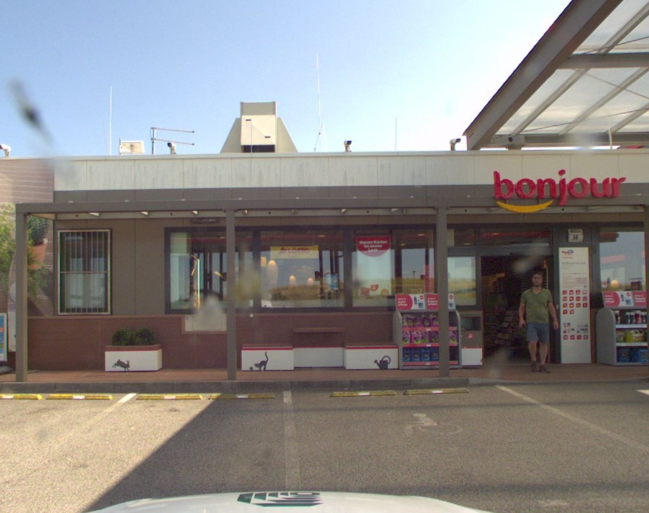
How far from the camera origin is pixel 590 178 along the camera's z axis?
9.41m

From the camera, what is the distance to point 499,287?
50.7ft

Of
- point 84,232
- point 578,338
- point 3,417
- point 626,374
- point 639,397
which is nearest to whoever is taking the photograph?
point 3,417

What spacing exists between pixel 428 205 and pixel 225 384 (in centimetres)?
464

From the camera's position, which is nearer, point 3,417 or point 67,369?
point 3,417

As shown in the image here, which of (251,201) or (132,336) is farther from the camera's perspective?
(251,201)

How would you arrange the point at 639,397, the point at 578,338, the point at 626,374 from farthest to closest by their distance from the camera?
the point at 578,338
the point at 626,374
the point at 639,397

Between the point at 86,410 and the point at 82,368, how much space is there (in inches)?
109

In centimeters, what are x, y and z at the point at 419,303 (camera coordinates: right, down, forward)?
(183, 95, 1024)

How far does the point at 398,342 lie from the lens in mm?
9883

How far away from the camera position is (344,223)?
10581mm

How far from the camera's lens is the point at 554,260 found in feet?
36.0

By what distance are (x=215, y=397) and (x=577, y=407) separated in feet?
16.6

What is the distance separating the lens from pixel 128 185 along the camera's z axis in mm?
10254

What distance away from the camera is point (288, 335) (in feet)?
33.5

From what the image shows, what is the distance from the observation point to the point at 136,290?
32.8ft

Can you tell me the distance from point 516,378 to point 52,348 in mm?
8869

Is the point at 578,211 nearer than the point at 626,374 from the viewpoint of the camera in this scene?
No

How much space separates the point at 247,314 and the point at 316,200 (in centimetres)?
283

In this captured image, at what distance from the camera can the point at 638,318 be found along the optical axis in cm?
1052

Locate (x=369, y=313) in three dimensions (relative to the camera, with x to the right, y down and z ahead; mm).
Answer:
(864, 1156, 10363)

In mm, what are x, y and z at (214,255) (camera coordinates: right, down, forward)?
(-3229, -6, 14410)

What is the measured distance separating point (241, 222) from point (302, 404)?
4465 millimetres
